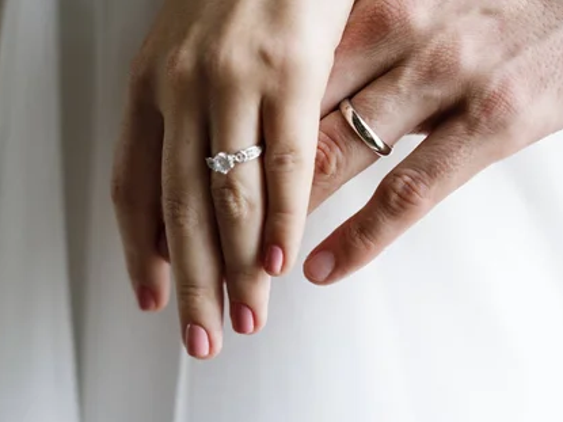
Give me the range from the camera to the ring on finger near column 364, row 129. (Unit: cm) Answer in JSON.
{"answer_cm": 40.5}

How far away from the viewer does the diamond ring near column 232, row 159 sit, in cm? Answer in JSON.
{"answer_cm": 39.5}

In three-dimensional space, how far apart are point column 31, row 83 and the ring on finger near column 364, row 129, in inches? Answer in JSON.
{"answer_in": 5.7}

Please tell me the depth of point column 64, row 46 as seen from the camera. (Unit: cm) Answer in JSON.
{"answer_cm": 48.9}

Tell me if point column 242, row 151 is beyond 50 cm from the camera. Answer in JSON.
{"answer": false}

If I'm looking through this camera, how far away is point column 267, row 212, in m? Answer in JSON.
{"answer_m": 0.400}

